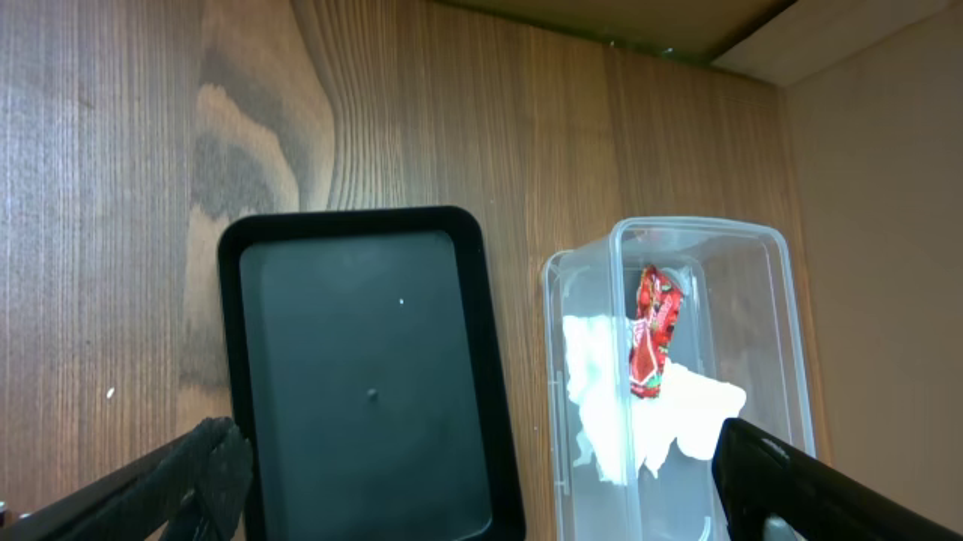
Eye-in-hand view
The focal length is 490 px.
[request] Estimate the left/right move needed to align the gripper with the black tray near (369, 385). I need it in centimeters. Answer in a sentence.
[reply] I'd say 8.6cm left.
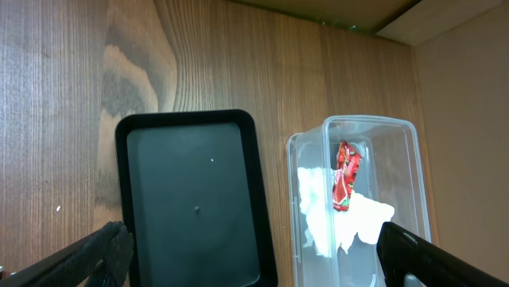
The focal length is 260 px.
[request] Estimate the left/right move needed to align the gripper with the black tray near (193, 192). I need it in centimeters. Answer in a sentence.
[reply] I'd say 8.8cm left.
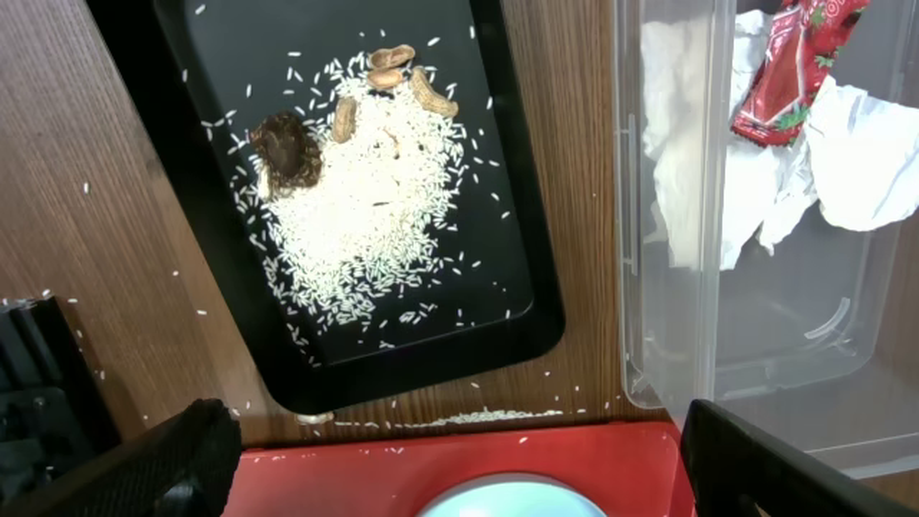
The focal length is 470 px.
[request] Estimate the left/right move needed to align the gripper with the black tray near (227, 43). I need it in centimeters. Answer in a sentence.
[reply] I'd say 12.9cm left.
